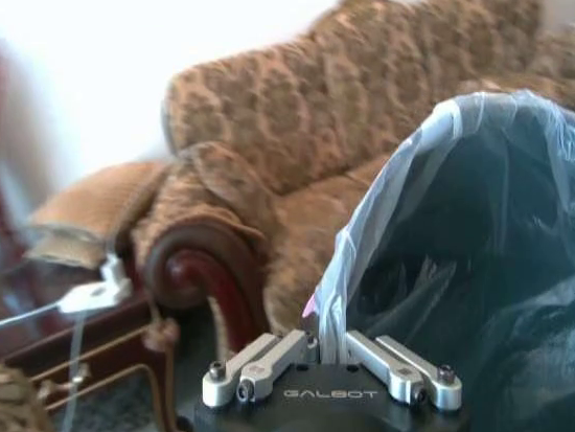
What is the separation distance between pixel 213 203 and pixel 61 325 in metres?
0.540

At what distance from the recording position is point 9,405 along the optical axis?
1.930 feet

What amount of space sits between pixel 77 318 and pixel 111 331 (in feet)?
0.328

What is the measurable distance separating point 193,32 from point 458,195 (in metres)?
1.687

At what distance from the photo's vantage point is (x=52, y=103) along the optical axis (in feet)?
5.293

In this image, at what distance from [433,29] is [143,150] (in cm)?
153.7

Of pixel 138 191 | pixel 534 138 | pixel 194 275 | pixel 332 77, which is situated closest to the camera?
pixel 534 138

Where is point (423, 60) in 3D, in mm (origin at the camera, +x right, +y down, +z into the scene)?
(695, -595, 1694)

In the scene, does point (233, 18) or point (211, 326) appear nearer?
point (211, 326)

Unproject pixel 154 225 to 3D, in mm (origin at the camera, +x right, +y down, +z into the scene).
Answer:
(-405, 21, 1055)

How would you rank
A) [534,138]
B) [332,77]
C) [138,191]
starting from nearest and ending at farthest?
[534,138], [138,191], [332,77]

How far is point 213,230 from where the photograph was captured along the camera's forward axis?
1.030m

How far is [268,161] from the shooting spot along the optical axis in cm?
156.2

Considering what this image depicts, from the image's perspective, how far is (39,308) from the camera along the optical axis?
1.199m

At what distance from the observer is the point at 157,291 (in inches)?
40.15

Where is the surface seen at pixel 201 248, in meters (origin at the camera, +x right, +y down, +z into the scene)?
(-0.254, 0.071, 1.021)

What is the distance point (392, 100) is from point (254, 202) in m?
0.893

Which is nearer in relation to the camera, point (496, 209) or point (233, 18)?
point (496, 209)

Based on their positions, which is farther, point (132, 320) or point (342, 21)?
point (342, 21)

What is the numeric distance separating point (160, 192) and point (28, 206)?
2.727 feet

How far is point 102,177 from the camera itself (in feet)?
4.790

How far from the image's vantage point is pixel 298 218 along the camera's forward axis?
134.0 cm

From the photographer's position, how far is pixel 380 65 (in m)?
1.644
